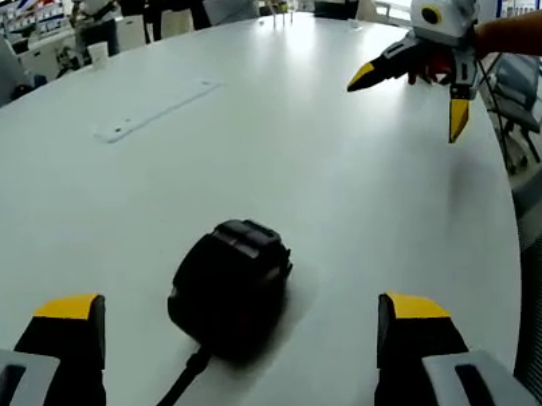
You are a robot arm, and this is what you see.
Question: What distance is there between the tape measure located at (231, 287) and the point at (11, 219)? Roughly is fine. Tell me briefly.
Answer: Close to 35 cm.

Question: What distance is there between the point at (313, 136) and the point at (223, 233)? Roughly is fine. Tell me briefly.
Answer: Close to 29 cm.

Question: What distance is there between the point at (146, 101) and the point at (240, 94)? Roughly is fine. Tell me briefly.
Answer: Close to 19 cm.

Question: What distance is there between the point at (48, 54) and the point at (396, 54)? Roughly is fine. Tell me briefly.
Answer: Close to 332 cm.

